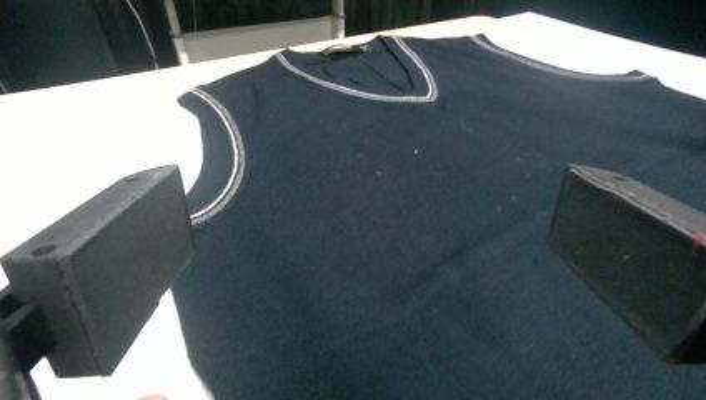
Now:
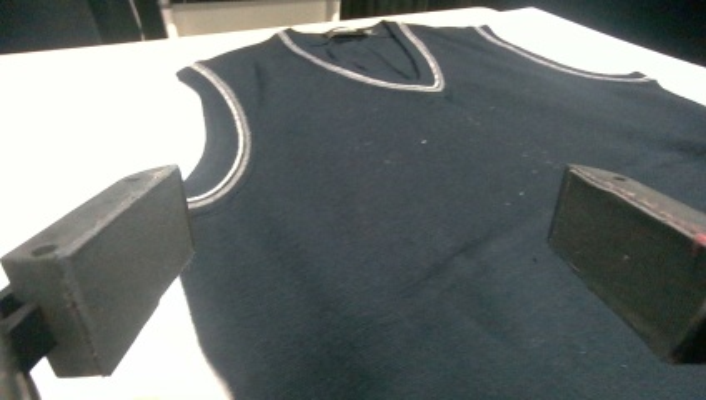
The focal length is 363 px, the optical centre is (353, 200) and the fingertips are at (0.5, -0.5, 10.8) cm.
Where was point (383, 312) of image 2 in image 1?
[369, 321]
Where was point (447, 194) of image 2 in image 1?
[438, 201]
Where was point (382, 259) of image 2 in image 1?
[370, 268]
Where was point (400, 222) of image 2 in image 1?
[390, 231]
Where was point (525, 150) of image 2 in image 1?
[518, 154]
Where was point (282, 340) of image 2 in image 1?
[268, 352]
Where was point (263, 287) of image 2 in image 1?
[252, 300]
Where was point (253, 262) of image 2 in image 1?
[243, 276]
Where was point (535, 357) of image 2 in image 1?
[524, 362]
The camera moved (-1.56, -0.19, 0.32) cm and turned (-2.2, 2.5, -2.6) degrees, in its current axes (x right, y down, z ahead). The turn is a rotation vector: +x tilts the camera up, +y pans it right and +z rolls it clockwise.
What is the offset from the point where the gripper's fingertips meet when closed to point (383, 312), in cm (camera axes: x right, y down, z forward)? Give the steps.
Same point in image 1: (369, 321)
Lens distortion: small
Without the rotation = (369, 321) rotated by (2.2, -2.5, 2.6) degrees = (348, 306)
Disparity in x = 348 - 383 = -35 px
Pixels from centre = 348 - 353 = -5 px
Depth = (focal length × move right - pixels from centre × move ahead) / disparity = (363 × (-1.56) - (-5) × 0.32) / (-35) = (-566.28 - (-1.6)) / (-35) = -564.68 / (-35) = 16.1 cm
Right of the camera = (x - centre x) × depth / focal length = (383 - 353) × 16.1 / 363 = 1.3 cm
Down from the camera = (y - centre y) × depth / focal length = (312 - 200) × 16.1 / 363 = 5.0 cm
From the fingertips = (right, down, depth) - fingertips = (1.3, 5.0, 16.1) - (0.5, -0.5, 10.8) = (0.8, 5.5, 5.3) cm
Is that point where the fingertips would close? no
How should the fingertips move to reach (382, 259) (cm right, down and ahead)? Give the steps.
Same point in image 1: (370, 268)
Lens distortion: small
Without the rotation = (370, 268) rotated by (2.2, -2.5, 2.6) degrees = (351, 254)
Disparity in x = 351 - 382 = -31 px
Pixels from centre = 351 - 353 = -2 px
Depth = (focal length × move right - pixels from centre × move ahead) / disparity = (363 × (-1.56) - (-2) × 0.32) / (-31) = (-566.28 - (-0.64)) / (-31) = -565.64 / (-31) = 18.2 cm
Right of the camera = (x - centre x) × depth / focal length = (382 - 353) × 18.2 / 363 = 1.5 cm
Down from the camera = (y - centre y) × depth / focal length = (259 - 200) × 18.2 / 363 = 3.0 cm
From the fingertips = (right, down, depth) - fingertips = (1.5, 3.0, 18.2) - (0.5, -0.5, 10.8) = (1.0, 3.5, 7.4) cm
Is that point where the fingertips would close? no
